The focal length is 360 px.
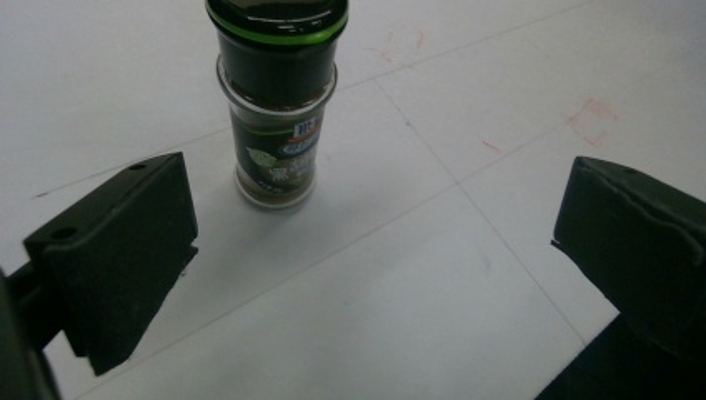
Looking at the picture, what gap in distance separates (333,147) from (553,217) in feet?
0.451

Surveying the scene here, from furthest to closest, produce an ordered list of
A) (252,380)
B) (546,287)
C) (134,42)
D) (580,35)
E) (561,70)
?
(580,35), (561,70), (134,42), (546,287), (252,380)

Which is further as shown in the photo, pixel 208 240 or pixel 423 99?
pixel 423 99

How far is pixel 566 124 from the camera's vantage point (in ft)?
0.838

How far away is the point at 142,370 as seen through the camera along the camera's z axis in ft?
0.463

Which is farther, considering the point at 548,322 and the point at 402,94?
the point at 402,94

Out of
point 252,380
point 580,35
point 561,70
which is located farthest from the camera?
point 580,35

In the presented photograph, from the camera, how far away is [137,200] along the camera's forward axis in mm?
66

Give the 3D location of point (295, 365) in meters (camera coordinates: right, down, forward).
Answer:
(-0.024, 0.071, 0.153)

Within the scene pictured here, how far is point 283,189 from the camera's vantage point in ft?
0.556

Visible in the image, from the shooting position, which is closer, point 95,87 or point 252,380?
point 252,380

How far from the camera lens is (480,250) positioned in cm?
19.5

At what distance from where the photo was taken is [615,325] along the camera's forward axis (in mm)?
188

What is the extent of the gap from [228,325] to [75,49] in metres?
0.187

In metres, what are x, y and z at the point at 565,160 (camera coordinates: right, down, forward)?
(0.142, -0.026, 0.238)

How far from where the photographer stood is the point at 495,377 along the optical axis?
16.5 cm

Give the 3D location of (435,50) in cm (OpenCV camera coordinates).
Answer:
(6.2, -11.0, 26.6)

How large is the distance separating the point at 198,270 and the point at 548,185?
0.207 meters

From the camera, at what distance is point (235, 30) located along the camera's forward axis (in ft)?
0.314

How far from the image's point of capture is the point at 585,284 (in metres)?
0.197

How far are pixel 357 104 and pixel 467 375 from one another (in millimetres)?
163

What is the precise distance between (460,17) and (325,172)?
0.190 metres

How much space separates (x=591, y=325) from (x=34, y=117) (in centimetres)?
30.8
